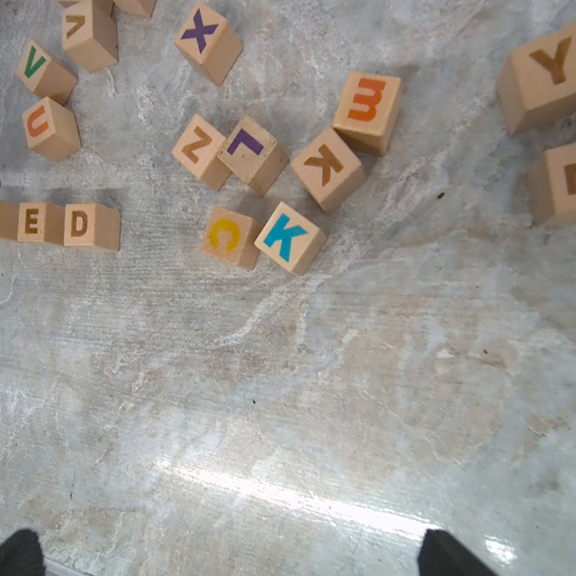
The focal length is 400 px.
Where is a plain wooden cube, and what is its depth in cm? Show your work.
Location: (547, 79)
Endpoints: (531, 42), (562, 116)
Span in the image = √((562 - 531)² + (116 - 42)²) = 80 px
True span ≈ 3.8 cm
Depth = focal length × true span / span in the image = 400 × 3.8 / 80 = 19.0 cm
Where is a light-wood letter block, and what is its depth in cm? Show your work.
Location: (48, 121)
Endpoints: (26, 134), (77, 125)
Span in the image = √((77 - 26)² + (134 - 125)²) = 52 px
True span ≈ 4.0 cm
Depth = focal length × true span / span in the image = 400 × 4.0 / 52 = 30.8 cm
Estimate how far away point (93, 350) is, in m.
0.330
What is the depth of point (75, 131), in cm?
33.1
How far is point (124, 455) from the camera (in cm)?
31.9
